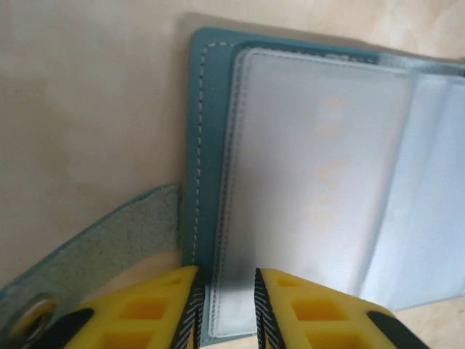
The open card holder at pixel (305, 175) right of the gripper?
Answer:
yes
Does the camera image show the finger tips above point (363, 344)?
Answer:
yes
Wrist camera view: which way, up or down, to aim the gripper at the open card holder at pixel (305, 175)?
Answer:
up
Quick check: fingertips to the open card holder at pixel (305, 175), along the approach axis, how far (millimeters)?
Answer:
approximately 10mm
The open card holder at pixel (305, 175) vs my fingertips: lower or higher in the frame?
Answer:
higher
